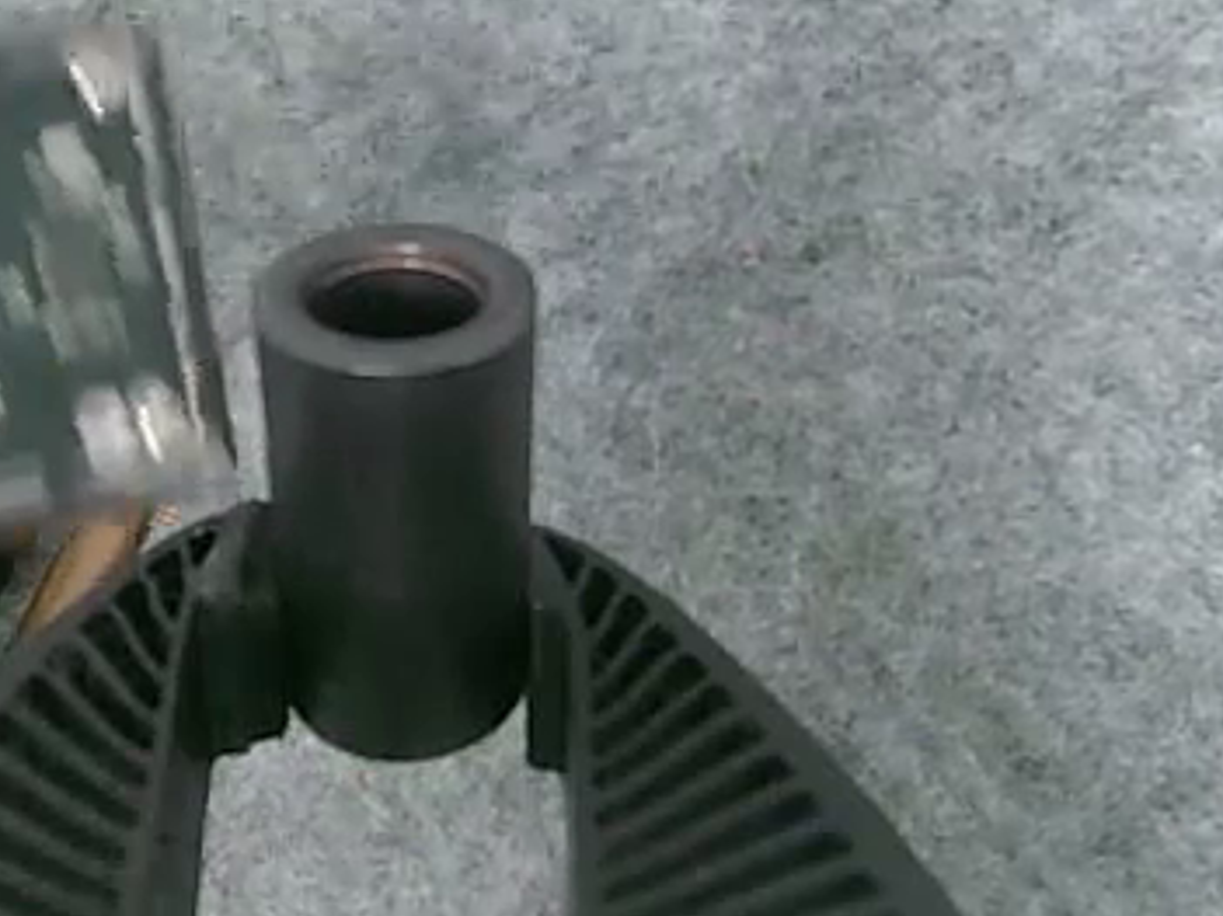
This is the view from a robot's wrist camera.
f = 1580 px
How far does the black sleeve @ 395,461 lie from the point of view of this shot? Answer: Estimated at 110 mm.
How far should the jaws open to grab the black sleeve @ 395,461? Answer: roughly 20 mm
